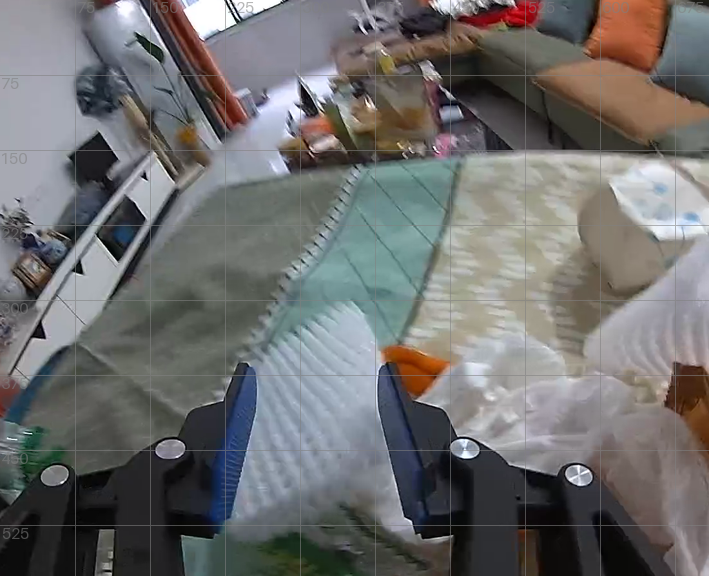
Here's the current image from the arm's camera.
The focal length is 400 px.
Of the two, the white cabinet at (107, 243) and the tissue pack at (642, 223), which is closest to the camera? The tissue pack
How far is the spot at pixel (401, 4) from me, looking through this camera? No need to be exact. 3.2 m
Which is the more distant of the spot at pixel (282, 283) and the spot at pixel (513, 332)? The spot at pixel (282, 283)
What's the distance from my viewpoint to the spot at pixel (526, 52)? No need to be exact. 1.4 m
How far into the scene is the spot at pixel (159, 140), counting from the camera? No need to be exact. 2.8 m
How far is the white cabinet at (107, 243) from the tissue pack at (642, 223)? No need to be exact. 2.3 m
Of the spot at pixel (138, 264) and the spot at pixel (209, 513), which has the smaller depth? The spot at pixel (209, 513)
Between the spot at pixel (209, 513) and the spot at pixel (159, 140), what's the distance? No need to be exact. 3.4 m
